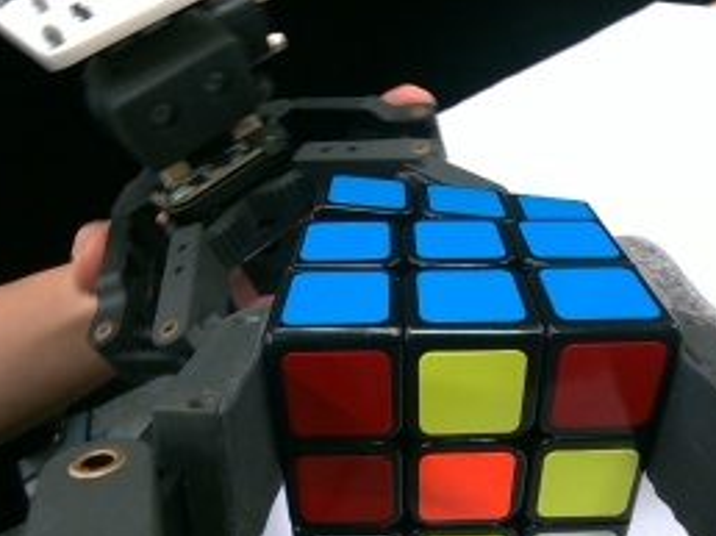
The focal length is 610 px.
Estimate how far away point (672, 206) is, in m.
0.327
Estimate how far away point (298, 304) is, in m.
0.081
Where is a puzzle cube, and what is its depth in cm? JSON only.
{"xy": [467, 392], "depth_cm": 8.1}
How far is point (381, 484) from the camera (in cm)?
8.9
